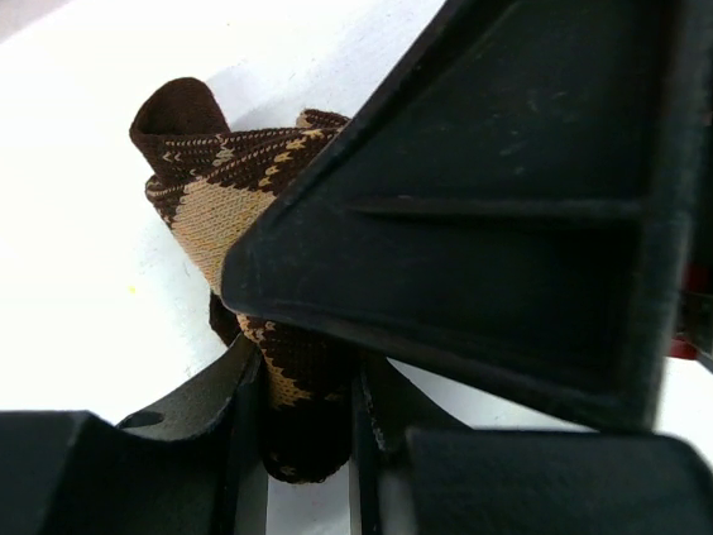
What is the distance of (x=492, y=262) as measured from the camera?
70 millimetres

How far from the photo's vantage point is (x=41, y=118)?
0.515ft

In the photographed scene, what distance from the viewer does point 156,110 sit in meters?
0.124

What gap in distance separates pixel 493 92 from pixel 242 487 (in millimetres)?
77

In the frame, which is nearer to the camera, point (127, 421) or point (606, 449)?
point (606, 449)

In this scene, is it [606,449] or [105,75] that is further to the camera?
[105,75]

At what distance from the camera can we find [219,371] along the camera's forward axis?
9.8 centimetres

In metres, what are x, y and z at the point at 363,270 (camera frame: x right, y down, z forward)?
(0.001, 0.000, 0.082)

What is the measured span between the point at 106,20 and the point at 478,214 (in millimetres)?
162

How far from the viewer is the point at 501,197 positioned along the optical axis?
0.068m

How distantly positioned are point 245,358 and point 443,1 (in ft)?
0.547

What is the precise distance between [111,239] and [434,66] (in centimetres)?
12.3

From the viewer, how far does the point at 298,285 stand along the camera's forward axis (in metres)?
0.088

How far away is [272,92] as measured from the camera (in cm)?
17.7

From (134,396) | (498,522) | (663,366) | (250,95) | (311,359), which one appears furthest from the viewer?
(250,95)

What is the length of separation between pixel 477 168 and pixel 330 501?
5.04 inches

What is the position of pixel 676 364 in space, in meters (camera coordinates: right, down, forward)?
(0.126, 0.038, 0.197)

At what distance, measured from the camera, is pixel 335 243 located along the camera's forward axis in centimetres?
8.5

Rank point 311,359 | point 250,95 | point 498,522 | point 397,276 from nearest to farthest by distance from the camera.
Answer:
1. point 498,522
2. point 397,276
3. point 311,359
4. point 250,95

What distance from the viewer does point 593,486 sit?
0.032 metres

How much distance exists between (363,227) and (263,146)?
0.120 feet

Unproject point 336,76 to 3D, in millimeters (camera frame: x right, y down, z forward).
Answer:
(-7, -71, 183)
